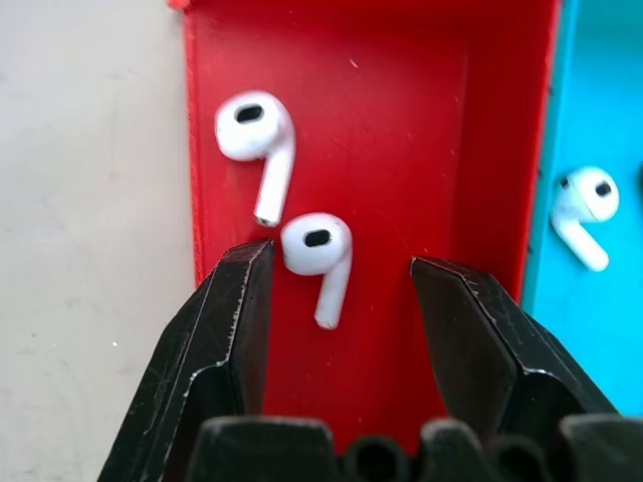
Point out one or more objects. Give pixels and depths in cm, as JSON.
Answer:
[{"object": "red tray", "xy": [402, 121], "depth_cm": 10.5}]

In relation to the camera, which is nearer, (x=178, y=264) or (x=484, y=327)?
(x=484, y=327)

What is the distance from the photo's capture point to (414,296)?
11.3cm

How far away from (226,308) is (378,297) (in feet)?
0.18

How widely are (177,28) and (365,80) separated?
51 mm

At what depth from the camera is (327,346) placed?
11.1 centimetres

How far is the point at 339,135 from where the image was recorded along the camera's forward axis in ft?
0.34

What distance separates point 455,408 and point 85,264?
0.334ft

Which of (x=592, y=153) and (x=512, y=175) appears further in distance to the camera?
(x=592, y=153)

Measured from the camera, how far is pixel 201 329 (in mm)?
65

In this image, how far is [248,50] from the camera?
9.9 centimetres

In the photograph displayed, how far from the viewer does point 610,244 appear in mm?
122

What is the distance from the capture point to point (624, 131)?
0.374 ft

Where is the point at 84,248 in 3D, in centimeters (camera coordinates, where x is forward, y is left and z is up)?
(11.0, 6.5, -0.2)

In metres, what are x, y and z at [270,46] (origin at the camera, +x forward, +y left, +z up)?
(0.099, 0.012, 0.049)

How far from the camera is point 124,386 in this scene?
0.388 ft

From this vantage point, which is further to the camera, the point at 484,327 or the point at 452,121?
the point at 452,121
